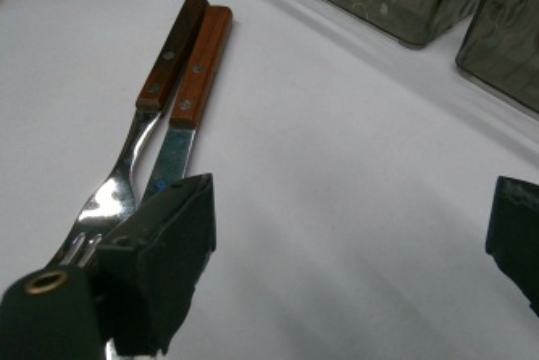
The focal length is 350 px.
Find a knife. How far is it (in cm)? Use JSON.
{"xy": [170, 167], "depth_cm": 15.1}
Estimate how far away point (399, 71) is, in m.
0.201
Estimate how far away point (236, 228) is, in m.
0.140
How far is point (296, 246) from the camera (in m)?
0.136
